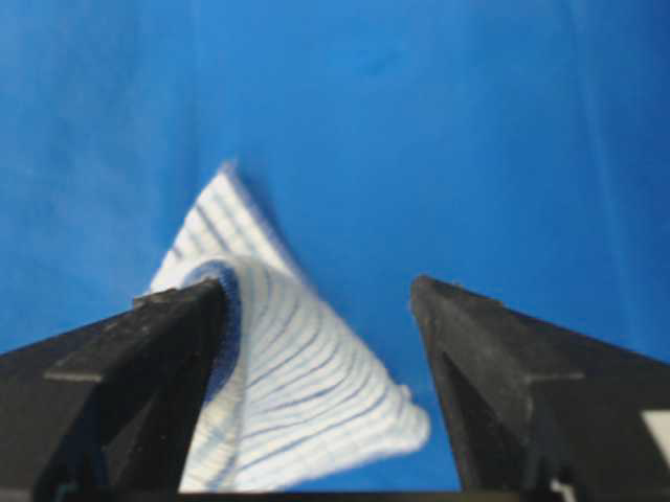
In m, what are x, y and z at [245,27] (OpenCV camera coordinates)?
(-0.057, -0.156, 0.454)

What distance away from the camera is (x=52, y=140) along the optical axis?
43.4 centimetres

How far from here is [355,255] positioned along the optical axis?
1.411 ft

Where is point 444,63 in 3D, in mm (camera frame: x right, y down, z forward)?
(75, -131, 450)

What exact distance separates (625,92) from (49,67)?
1.236 ft

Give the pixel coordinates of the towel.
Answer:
(283, 387)

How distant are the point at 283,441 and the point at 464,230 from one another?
0.172 meters

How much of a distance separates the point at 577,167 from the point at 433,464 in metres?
0.207

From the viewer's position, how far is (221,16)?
455mm

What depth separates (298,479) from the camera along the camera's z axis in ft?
1.284

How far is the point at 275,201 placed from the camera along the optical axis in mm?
434

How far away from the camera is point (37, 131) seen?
1.427 ft

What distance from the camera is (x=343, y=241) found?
0.432 m

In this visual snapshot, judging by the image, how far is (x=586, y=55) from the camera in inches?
17.77

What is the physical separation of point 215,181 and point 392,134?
0.119m
